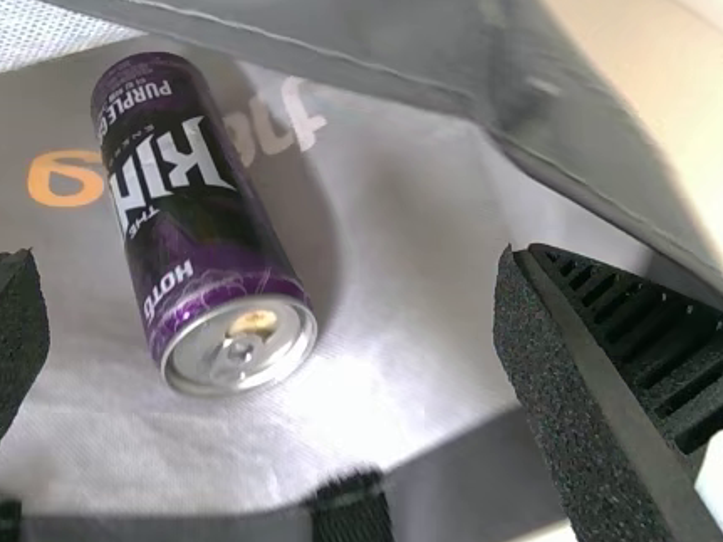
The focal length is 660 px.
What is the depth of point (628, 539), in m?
0.068
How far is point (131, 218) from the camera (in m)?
0.252
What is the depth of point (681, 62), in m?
0.342
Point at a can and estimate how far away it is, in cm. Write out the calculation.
Location: (192, 217)
Opposite edges: (124, 245), (258, 201)
Size in pixels = sqrt((258 - 124)^2 + (245 - 201)^2) = 141 px
Physical size ≈ 5.4 cm
Depth = focal length * physical size / size in pixels = 660 * 5.4 / 141 = 25.3 cm
